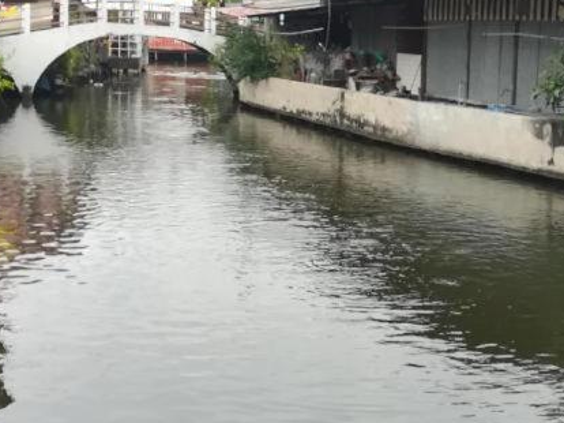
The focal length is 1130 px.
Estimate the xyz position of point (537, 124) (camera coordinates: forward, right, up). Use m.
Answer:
(19.37, 4.44, 1.50)

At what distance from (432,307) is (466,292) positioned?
0.72 meters

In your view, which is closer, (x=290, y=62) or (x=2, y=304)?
(x=2, y=304)

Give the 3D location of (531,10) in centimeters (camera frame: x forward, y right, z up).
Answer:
(2122, 478, 385)

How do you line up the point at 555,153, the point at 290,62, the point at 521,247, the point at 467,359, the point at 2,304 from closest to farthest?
the point at 467,359 → the point at 2,304 → the point at 521,247 → the point at 555,153 → the point at 290,62

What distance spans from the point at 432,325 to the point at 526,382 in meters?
1.71

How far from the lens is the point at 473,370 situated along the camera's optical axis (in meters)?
8.90

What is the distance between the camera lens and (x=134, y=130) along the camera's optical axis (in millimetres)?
28396

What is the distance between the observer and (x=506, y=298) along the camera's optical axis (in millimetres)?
11121

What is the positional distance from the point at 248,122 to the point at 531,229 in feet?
56.5

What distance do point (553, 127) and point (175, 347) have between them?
11.1m

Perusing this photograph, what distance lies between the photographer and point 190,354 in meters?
9.39

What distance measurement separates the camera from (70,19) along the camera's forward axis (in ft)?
127

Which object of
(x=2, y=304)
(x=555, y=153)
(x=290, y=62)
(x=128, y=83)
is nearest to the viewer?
(x=2, y=304)

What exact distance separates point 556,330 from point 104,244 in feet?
19.3

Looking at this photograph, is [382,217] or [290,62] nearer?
[382,217]

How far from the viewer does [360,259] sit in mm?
12917

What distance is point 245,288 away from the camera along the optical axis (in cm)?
1158

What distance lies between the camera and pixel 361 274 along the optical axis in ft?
39.9

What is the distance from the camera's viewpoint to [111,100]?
38636 millimetres

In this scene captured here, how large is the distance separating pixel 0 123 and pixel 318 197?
1512cm

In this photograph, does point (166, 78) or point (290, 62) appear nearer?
point (290, 62)

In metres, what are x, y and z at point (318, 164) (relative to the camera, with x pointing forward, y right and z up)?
(21.76, 0.69, 0.90)
